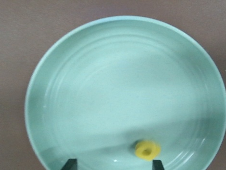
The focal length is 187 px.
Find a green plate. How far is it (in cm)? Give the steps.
Position in the image: (69, 71)
Edges: (35, 152), (216, 66)
Size in pixels = √((216 − 35)² + (152 − 66)²) = 200 px
Actual size ≈ 19.5 cm
Distance from the camera = focal length × actual size / size in pixels = 187 × 19.5 / 200 = 18.2 cm
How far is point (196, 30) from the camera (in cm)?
18.3
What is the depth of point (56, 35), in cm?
18.3
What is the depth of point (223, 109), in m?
0.180
